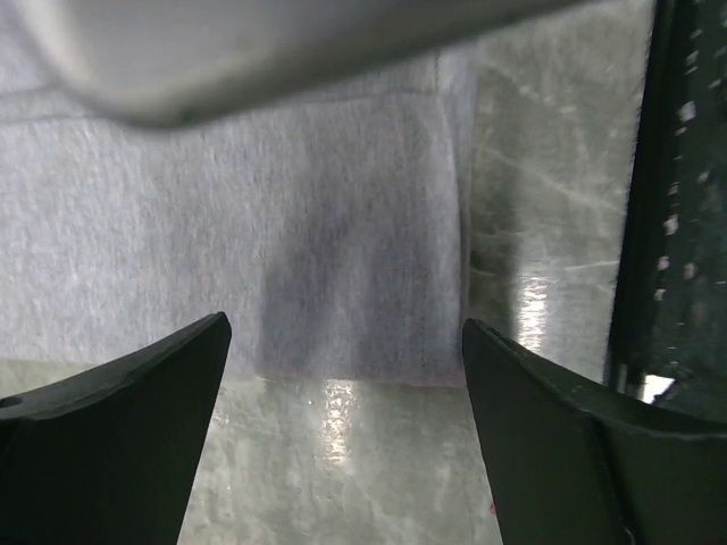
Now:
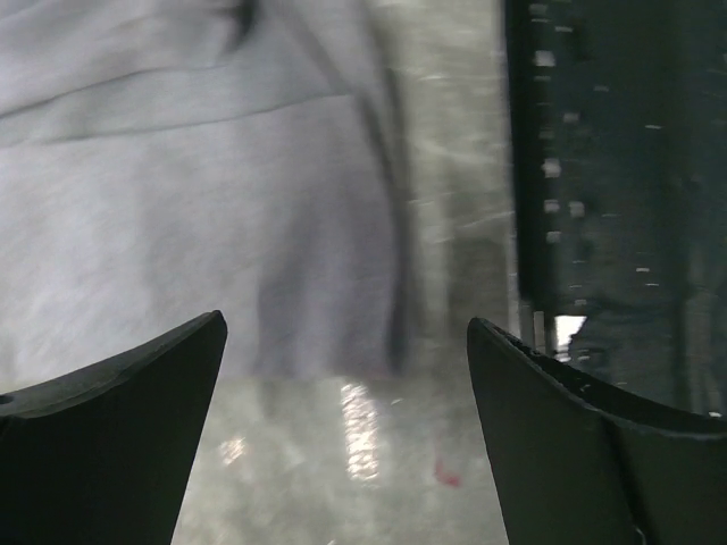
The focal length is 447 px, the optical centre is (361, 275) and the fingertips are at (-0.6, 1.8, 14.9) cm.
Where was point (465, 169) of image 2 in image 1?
[579, 210]
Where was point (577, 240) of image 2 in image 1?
[684, 302]
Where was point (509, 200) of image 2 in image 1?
[620, 249]
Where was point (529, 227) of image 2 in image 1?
[636, 281]
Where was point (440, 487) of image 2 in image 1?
[492, 521]
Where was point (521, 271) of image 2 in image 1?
[614, 321]
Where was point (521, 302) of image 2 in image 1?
[611, 353]
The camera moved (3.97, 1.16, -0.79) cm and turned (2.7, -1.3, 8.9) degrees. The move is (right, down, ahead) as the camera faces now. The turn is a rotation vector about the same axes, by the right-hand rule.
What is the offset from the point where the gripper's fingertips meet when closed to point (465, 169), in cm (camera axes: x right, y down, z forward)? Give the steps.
Match in image 1: (579, 210)
Lens distortion: small
With the camera's turn undone = (579, 210) rotated by (-2.7, 1.3, -8.9) degrees = (579, 197)
Shift in x = 579 - 465 = 114 px
Pixels from centre = 579 - 361 = 218 px
Depth = (focal length × move right - pixels from centre × move ahead) / shift = (447 × 3.97 - 218 × (-0.79)) / 114 = (1774.59 - (-172.22)) / 114 = 1946.81 / 114 = 17.1 cm
Right of the camera = (x - centre x) × depth / focal length = (465 - 361) × 17.1 / 447 = 4.0 cm
Down from the camera = (y - centre y) × depth / focal length = (169 - 275) × 17.1 / 447 = -4.1 cm
From the fingertips = (right, down, depth) - fingertips = (4.0, -4.1, 17.1) - (-0.6, 1.8, 14.9) = (4.6, -5.9, 2.2) cm
Would the fingertips close on that exact spot? no
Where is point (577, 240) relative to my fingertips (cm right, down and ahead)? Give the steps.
Match in image 1: (684, 302)
Lens distortion: small
With the camera's turn undone = (684, 302) rotated by (-2.7, 1.3, -8.9) degrees = (702, 272)
Shift in x = 702 - 577 = 125 px
Pixels from centre = 702 - 361 = 341 px
Depth = (focal length × move right - pixels from centre × move ahead) / shift = (447 × 3.97 - 341 × (-0.79)) / 125 = (1774.59 - (-269.39)) / 125 = 2043.98 / 125 = 16.4 cm
Right of the camera = (x - centre x) × depth / focal length = (577 - 361) × 16.4 / 447 = 7.9 cm
Down from the camera = (y - centre y) × depth / focal length = (240 - 275) × 16.4 / 447 = -1.3 cm
From the fingertips = (right, down, depth) - fingertips = (7.9, -1.3, 16.4) - (-0.6, 1.8, 14.9) = (8.5, -3.1, 1.5) cm
Would the fingertips close on that exact spot? no
